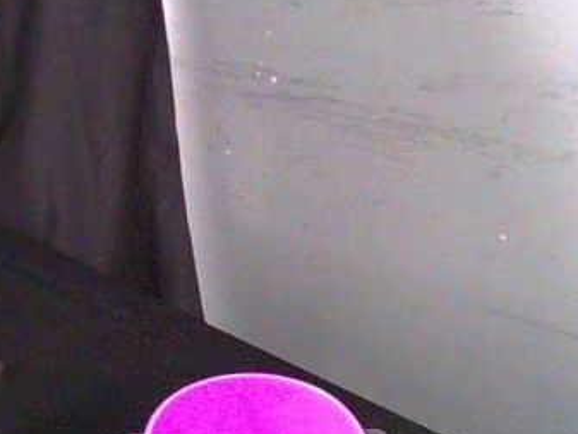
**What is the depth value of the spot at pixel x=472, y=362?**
Around 824 mm

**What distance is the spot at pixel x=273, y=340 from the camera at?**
Around 1038 mm

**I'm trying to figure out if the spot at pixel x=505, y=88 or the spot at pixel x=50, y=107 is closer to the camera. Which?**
The spot at pixel x=505, y=88

